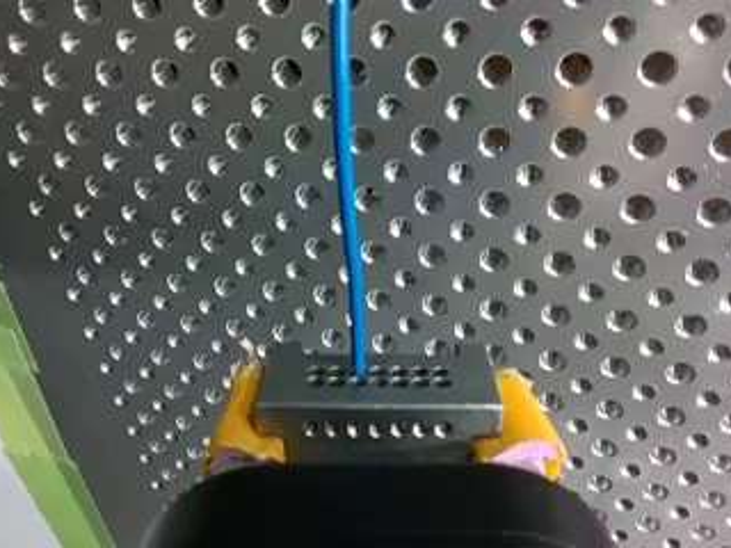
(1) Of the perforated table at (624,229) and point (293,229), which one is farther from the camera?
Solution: Point (293,229) is deeper.
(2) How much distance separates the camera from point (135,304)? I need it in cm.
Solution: Looks like 27.8 centimeters.
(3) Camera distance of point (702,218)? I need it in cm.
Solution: The camera is 19.5 centimeters from point (702,218).
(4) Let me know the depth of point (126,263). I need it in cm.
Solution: 26.6 centimeters, roughly.
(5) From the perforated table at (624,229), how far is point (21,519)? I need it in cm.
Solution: Roughly 39.5 centimeters.
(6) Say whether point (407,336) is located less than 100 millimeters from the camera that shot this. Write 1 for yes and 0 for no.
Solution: 0
